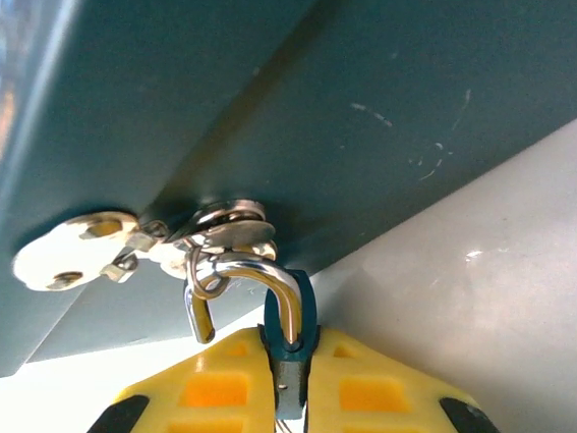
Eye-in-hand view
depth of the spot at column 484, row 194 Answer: The camera is separated from the spot at column 484, row 194 by 7.8 centimetres.
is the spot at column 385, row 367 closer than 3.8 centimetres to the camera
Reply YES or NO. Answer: NO
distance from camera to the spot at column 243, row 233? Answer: The z-distance from the camera to the spot at column 243, row 233 is 7.0 centimetres.
